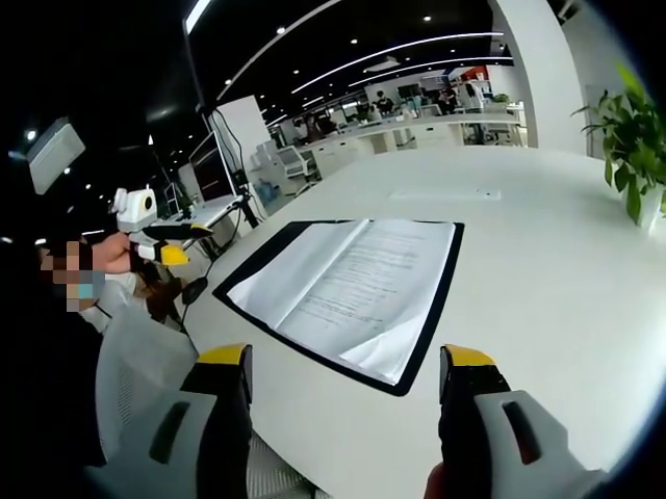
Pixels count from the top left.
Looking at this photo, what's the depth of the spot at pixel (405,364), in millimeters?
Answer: roughly 199 mm
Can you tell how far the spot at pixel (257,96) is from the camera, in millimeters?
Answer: roughly 4047 mm
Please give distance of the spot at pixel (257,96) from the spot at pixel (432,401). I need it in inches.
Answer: roughly 234.8 in
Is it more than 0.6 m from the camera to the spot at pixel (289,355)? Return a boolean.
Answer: false
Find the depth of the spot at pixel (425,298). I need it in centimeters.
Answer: roughly 25.3 cm
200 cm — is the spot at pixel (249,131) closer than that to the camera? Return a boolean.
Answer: false
